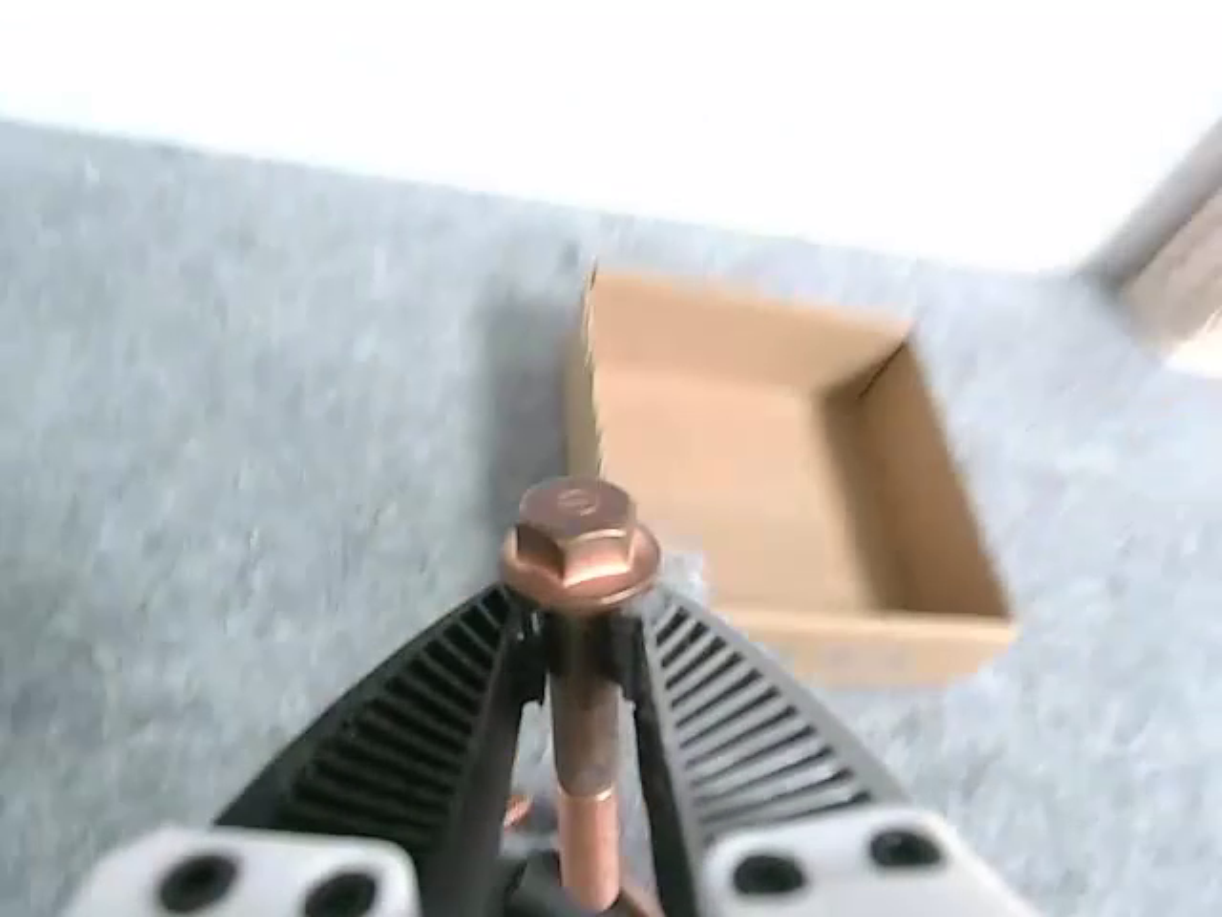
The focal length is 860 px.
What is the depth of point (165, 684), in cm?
25.9
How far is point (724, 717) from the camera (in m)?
0.09
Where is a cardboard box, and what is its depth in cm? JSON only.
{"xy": [770, 430], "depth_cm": 39.4}
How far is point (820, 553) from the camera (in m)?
0.36
